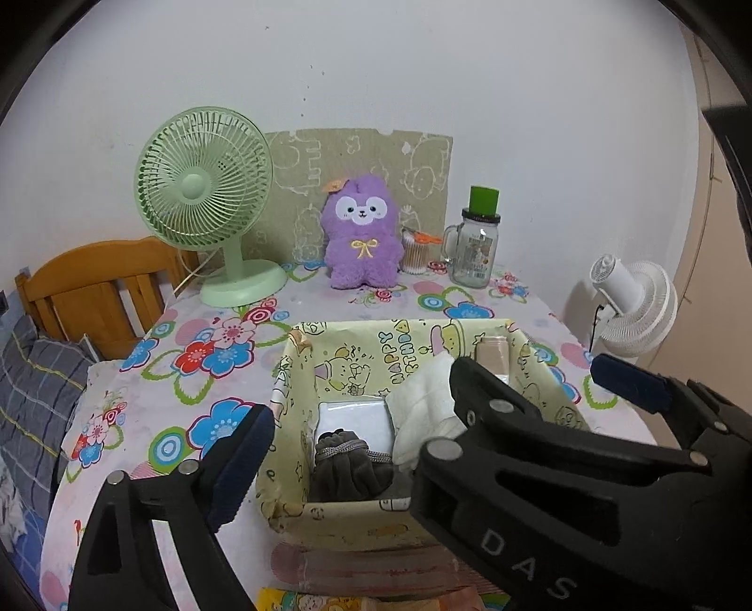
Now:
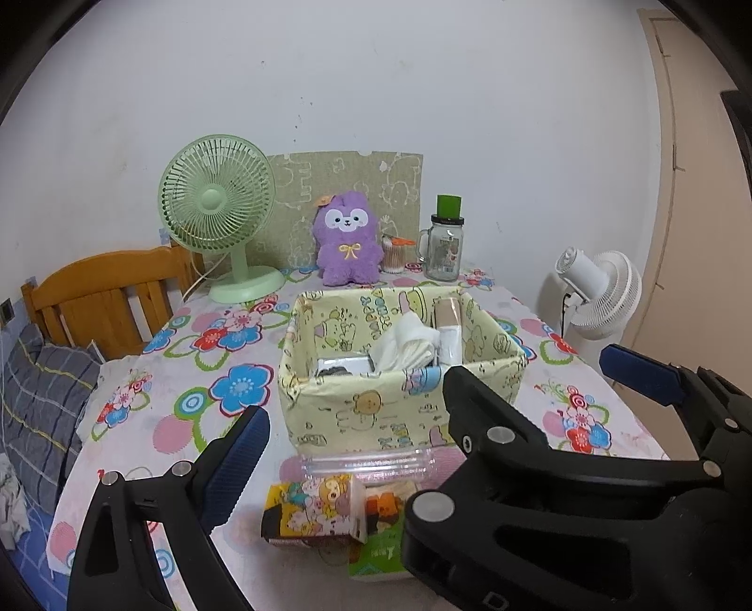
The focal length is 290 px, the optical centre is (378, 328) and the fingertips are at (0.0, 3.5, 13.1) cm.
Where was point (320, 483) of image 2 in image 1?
[322, 605]
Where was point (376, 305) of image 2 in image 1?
[400, 342]
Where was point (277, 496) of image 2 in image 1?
[268, 607]
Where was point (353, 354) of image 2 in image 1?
[366, 398]
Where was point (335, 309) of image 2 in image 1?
[344, 346]
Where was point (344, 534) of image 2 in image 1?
out of view
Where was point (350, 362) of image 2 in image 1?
[362, 408]
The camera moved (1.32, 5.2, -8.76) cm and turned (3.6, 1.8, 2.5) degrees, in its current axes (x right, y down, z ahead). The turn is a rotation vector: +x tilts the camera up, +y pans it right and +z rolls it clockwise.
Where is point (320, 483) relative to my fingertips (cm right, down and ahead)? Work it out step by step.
Same point in image 1: (322, 605)
Lens distortion: too large to triangulate
Estimated depth ≈ 17.8 cm
Right of the camera ≈ -4.0 cm
Down from the camera ≈ 10.7 cm
Offset = (right, down, depth) - fingertips = (-4.0, 10.7, 17.8) - (0.0, 3.5, 13.1) = (-4.0, 7.2, 4.7) cm
Would closing now pinch that exact spot? no
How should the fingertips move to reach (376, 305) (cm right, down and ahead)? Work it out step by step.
Same point in image 1: (400, 342)
Lens distortion: small
Without the rotation = (400, 342) rotated by (-3.6, -1.8, -2.5) degrees = (392, 360)
Parallax in y = 360 - 305 = 55 px
Pixels from centre = 360 - 328 = 32 px
Depth = (focal length * move down - pixels from centre * move ahead) / parallax = (290 * 5.2 - 32 * (-8.76)) / 55 = (1508 - (-280.32)) / 55 = 1788.32 / 55 = 32.5 cm
Right of the camera = (x - centre x) * depth / focal length = (376 - 378) * 32.5 / 290 = -0.2 cm
Down from the camera = (y - centre y) * depth / focal length = (305 - 328) * 32.5 / 290 = -2.6 cm
Offset = (right, down, depth) - fingertips = (-0.2, -2.6, 32.5) - (0.0, 3.5, 13.1) = (-0.2, -6.1, 19.4) cm
Would closing now pinch that exact spot? no
